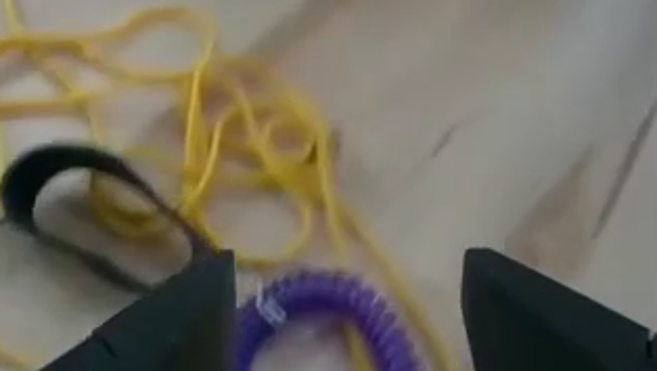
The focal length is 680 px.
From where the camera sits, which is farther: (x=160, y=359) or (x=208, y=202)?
(x=208, y=202)

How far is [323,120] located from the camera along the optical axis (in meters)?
0.220

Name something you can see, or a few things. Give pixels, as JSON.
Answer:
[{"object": "looping yellow bands", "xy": [197, 131]}]

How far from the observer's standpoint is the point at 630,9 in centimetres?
29.2

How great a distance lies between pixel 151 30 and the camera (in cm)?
23.3

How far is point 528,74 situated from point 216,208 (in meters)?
0.132

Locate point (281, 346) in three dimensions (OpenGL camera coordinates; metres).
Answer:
(-0.012, -0.039, -0.166)

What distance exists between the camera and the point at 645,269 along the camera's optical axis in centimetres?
20.5

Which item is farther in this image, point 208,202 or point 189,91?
point 189,91

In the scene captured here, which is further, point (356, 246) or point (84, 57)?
point (84, 57)

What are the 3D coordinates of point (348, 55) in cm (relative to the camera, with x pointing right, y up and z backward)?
(0.7, 4.7, -24.3)

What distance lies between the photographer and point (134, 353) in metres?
0.069

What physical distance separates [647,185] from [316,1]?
0.134 m

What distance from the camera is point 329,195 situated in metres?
0.197

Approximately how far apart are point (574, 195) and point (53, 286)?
156 millimetres

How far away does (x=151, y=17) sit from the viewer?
0.237 m

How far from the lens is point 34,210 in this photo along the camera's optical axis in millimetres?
178

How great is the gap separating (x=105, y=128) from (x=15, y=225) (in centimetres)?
4.7
